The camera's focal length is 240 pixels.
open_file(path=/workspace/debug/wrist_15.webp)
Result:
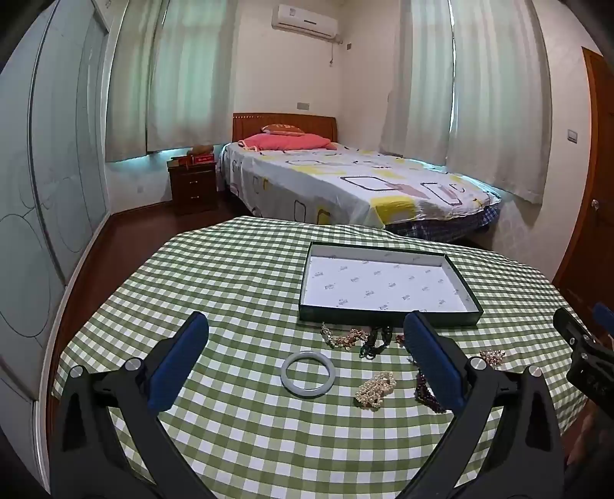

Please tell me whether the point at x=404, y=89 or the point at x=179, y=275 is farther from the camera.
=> the point at x=404, y=89
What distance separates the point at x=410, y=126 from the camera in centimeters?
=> 181 cm
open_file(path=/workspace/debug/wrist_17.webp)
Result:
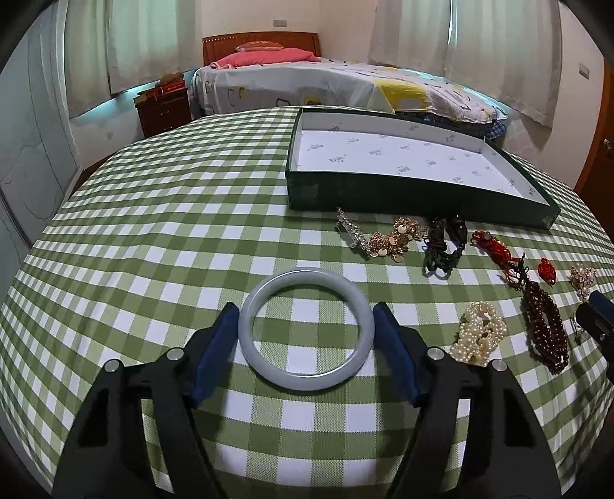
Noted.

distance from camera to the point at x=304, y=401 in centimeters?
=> 9 cm
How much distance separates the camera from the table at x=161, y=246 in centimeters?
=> 16 cm
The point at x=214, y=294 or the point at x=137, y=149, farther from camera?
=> the point at x=137, y=149
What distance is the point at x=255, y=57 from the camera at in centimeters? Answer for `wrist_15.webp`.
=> 195 cm
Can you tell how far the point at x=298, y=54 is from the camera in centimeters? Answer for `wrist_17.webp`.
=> 161 cm
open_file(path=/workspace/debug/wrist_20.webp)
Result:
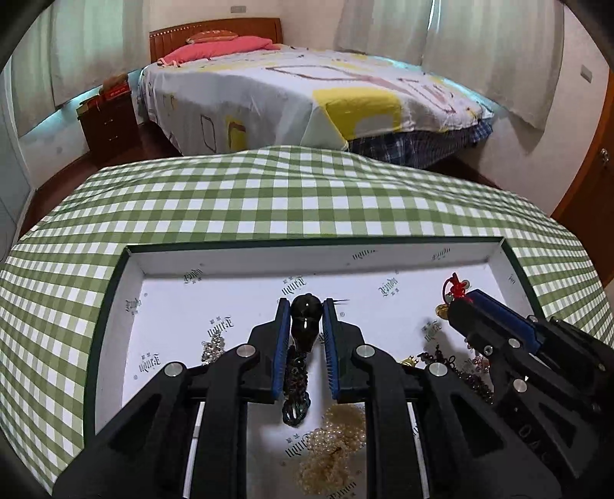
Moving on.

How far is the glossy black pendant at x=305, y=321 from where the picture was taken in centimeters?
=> 12 cm
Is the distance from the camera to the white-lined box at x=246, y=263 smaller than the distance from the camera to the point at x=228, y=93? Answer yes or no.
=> yes
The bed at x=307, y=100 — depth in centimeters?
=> 29 cm
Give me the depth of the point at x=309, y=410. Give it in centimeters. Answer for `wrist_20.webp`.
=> 11 cm
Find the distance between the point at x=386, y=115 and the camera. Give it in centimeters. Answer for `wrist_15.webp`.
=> 203 cm
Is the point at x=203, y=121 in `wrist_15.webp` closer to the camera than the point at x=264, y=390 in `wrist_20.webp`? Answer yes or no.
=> no
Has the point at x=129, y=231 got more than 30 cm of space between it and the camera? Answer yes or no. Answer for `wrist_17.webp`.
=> no
